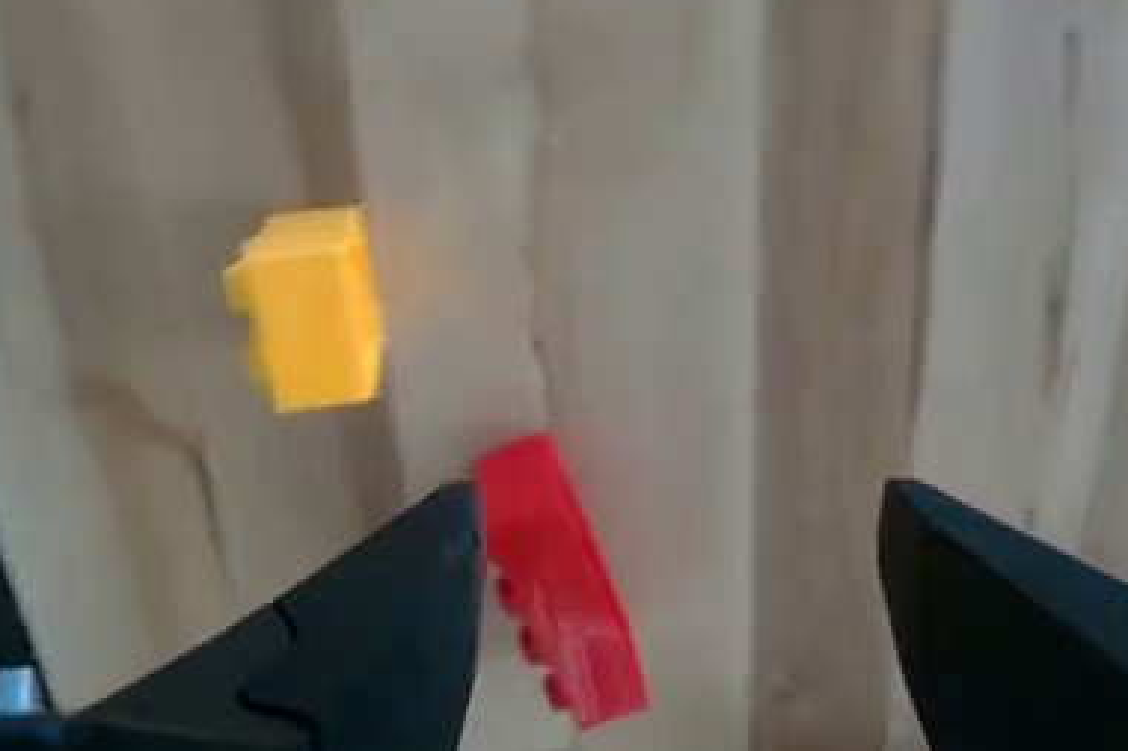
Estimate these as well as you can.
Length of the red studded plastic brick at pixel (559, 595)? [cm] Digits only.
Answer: 7.0
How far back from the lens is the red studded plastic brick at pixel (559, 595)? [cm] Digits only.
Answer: 21.7
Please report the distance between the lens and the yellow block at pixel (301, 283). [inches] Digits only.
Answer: 7.1
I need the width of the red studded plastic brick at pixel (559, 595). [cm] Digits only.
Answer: 2.6
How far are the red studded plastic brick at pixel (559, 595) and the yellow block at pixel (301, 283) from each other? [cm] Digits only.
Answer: 9.0
